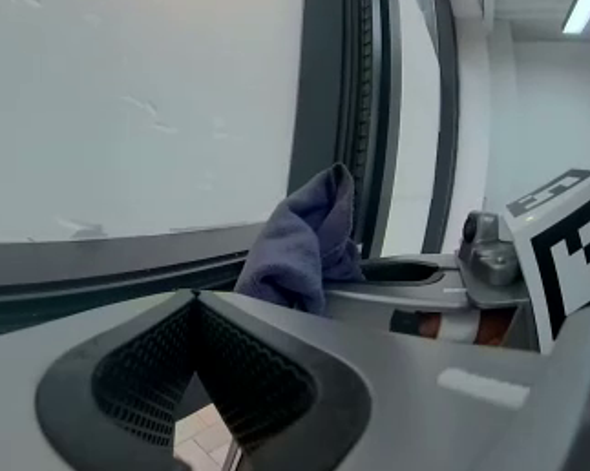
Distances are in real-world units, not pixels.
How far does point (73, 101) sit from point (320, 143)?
0.249 meters

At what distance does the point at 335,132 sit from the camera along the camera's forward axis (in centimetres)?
29.3

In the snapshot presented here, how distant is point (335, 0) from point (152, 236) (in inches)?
12.73

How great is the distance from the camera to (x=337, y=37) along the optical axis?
26.9 cm

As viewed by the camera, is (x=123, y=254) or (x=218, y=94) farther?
(x=218, y=94)

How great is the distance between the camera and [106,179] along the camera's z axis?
14.8 centimetres

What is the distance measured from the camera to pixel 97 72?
4.62 inches

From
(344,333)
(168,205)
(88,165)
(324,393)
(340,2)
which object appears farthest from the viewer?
(340,2)

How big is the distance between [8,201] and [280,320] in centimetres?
15.5

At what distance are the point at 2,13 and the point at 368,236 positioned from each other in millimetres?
377

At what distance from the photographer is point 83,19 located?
96mm

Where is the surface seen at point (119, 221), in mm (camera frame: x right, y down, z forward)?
(-119, -5, 166)

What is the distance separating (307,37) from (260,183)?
0.615 feet

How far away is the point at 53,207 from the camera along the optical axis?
123mm

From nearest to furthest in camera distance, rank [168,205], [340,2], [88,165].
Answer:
[88,165] → [168,205] → [340,2]

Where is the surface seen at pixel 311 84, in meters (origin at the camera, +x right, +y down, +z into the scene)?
(0.028, -0.169, 0.296)

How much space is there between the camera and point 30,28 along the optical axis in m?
0.073

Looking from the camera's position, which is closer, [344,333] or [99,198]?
[344,333]

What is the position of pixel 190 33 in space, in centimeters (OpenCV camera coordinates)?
(-7.1, -15.5, 16.5)

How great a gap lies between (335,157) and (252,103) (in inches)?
4.18

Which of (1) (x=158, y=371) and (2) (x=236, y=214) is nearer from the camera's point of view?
(1) (x=158, y=371)

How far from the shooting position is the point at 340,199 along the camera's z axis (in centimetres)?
18.4

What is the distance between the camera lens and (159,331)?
0.274 ft
